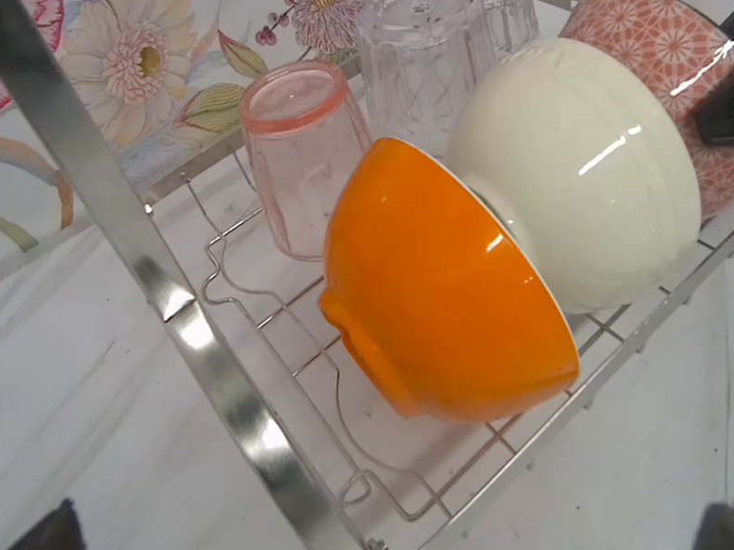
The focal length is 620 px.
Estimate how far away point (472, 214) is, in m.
0.204
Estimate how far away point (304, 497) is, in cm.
17.0
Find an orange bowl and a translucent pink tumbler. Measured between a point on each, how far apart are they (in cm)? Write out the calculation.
Orange bowl: pixel (440, 308), depth: about 20.7 cm
Translucent pink tumbler: pixel (304, 128), depth: about 30.0 cm
Difference in the image plane: about 8.7 cm
Depth difference = 30.0 - 20.7 = 9.3 cm
Total distance = sqrt(difference in the image plane^2 + depth difference^2) = sqrt(8.7^2 + 9.3^2) = 12.7 cm
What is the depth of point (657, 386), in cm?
30.2
